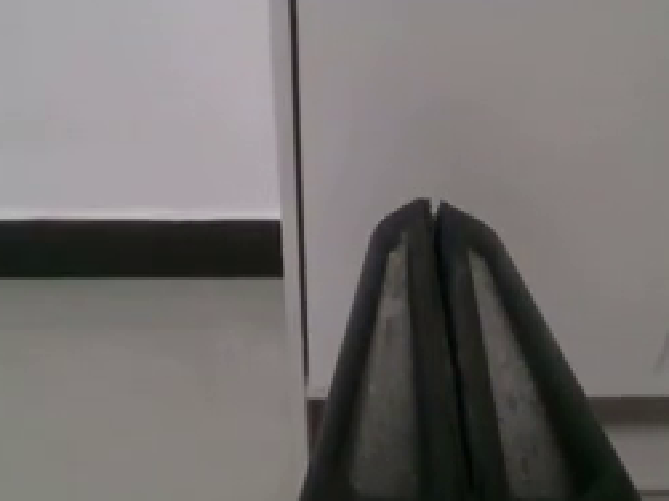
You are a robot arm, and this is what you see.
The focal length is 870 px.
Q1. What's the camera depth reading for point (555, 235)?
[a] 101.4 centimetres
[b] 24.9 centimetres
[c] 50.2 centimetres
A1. c

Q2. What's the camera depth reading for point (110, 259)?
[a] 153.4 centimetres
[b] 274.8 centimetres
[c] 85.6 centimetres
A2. c

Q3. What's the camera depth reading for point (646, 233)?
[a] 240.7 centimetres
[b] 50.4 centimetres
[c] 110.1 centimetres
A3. b

